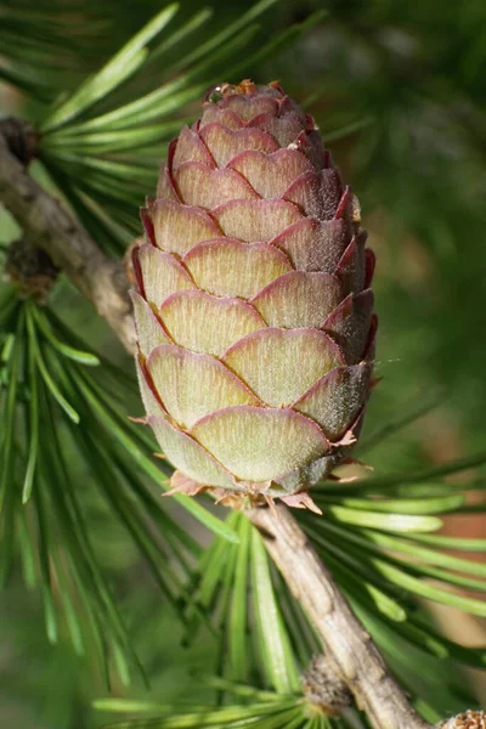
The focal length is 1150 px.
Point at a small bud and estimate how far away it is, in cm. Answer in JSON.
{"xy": [325, 687], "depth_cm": 9.5}
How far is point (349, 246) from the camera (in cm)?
8.2
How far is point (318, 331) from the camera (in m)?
0.080
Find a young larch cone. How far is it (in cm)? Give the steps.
Pixel: (253, 304)
Endpoints: (249, 82), (256, 501)
Size in pixels = √((256 - 249)² + (501 - 82)²) = 419 px
Actual size ≈ 3.0 cm
Depth = focal length × actual size / size in pixels = 1150 × 3.0 / 419 = 8.2 cm
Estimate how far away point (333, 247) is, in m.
0.081
